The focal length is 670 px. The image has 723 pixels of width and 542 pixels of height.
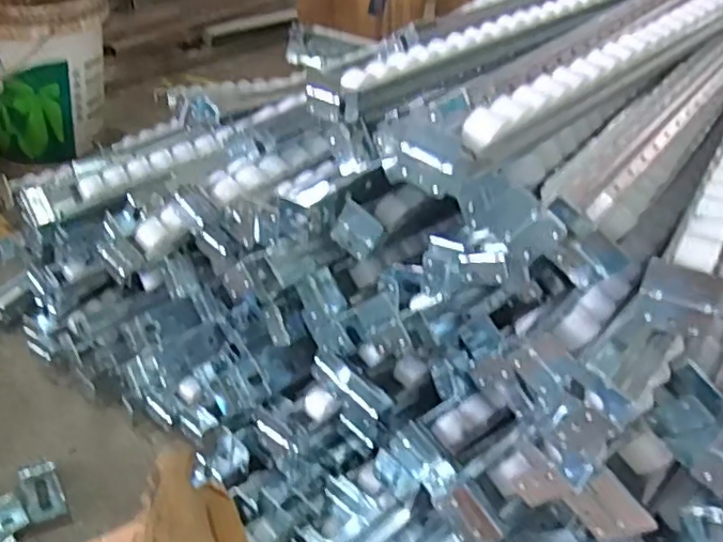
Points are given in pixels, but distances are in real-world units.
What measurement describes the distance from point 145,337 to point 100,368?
85 millimetres

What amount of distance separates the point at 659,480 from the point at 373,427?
10.09 inches

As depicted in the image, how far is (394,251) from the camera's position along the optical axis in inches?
29.88

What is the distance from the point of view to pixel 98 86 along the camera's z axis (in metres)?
1.35

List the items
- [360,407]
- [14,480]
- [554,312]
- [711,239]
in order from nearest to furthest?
1. [711,239]
2. [554,312]
3. [360,407]
4. [14,480]

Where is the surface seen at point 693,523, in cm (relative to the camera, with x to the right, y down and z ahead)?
(23.6, 18.7, 55.6)

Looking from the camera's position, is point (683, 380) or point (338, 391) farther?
point (338, 391)

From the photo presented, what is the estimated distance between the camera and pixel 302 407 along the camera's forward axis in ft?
2.48

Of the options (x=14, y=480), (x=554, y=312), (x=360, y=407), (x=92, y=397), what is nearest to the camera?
(x=554, y=312)

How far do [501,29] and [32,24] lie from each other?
0.84 m

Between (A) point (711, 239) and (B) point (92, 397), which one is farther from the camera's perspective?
(B) point (92, 397)

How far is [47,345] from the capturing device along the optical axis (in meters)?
0.92

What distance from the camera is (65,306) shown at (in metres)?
0.97

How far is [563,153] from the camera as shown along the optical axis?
68.9 centimetres

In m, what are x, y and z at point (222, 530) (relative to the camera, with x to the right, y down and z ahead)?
(-0.147, 0.274, 0.681)

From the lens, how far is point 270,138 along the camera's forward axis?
76.7cm

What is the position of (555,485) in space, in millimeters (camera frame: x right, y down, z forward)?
(133, 156, 521)

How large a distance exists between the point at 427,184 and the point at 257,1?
6.897 ft

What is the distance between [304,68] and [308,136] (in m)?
0.83

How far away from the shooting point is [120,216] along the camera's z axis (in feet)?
2.56

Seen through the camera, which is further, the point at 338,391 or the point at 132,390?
the point at 132,390

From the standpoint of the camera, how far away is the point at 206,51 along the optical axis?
6.618 ft

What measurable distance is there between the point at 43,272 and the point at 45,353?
0.12 m
